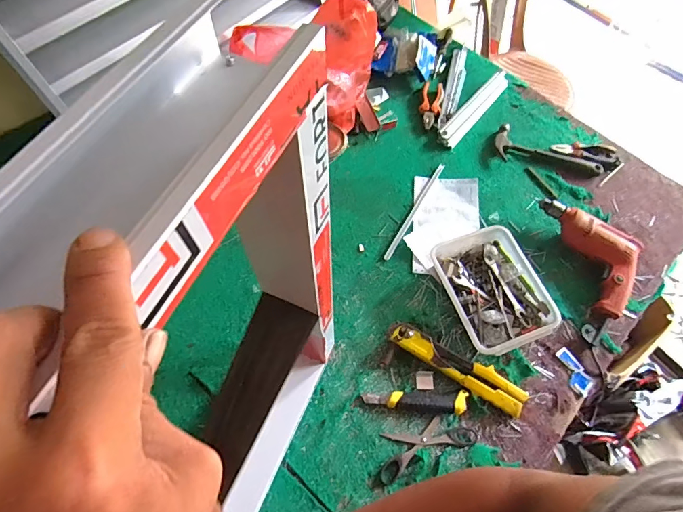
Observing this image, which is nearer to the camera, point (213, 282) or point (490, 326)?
point (490, 326)

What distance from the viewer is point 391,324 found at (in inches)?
29.78

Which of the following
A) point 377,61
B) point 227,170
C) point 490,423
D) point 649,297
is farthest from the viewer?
point 377,61

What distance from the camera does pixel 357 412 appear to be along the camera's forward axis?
68.6 centimetres

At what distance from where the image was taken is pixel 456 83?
1037 millimetres

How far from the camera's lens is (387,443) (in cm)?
66.5

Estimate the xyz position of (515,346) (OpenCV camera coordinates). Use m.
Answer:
(0.298, 0.154, 0.695)

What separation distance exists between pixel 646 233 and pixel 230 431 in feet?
2.879

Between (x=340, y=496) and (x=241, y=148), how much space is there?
23.65 inches

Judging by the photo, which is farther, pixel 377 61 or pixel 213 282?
pixel 377 61

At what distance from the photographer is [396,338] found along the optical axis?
2.367ft

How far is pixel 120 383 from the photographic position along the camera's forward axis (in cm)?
12.5

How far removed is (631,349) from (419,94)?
1.062m

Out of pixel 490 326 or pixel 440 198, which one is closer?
pixel 490 326

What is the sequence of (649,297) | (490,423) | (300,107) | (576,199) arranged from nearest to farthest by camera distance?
(300,107), (490,423), (649,297), (576,199)

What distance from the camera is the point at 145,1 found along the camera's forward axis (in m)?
0.744

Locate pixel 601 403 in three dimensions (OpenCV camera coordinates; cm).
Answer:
(82.2, 46.7, 126.5)

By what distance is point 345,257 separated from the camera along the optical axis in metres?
0.823

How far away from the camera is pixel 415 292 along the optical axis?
784mm

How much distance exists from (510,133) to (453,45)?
32.4 cm

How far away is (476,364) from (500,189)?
404 millimetres

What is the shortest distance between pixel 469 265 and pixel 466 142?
325 millimetres

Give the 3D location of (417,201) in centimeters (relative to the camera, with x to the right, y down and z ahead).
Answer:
(16.4, -11.6, 88.1)
